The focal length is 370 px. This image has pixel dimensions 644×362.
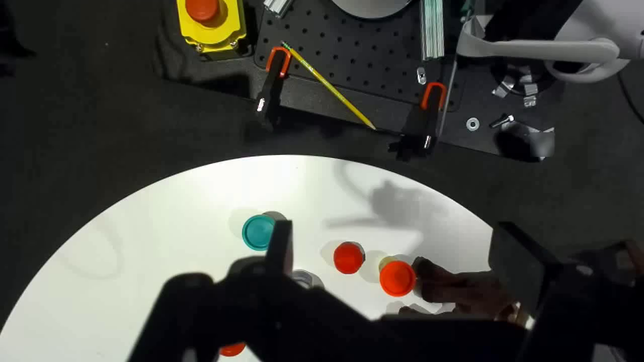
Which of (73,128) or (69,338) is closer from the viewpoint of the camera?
(69,338)

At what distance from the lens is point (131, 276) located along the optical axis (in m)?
0.572

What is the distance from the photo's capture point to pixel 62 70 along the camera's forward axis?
1.333m

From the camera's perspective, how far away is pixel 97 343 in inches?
22.77

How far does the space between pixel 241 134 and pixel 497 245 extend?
1.258 metres

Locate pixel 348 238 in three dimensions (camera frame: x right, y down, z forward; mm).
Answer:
(39, 85, 570)

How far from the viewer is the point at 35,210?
53.97 inches

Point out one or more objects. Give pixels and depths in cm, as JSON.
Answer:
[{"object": "perforated plate", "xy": [352, 63], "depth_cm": 61.1}]

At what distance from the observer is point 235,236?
1.866ft

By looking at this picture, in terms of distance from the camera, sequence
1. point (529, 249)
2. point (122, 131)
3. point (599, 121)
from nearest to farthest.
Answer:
point (529, 249) → point (599, 121) → point (122, 131)

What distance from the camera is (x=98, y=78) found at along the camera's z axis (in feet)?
4.372

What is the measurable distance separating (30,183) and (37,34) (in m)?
0.536

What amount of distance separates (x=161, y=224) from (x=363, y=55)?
16.52 inches

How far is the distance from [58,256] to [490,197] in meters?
1.212

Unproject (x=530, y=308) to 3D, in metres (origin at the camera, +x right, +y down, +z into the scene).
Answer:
(0.073, 0.044, 0.130)

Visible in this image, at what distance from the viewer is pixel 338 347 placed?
0.258 ft

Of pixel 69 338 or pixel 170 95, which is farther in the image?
pixel 170 95

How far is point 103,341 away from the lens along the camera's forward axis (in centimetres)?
57.8
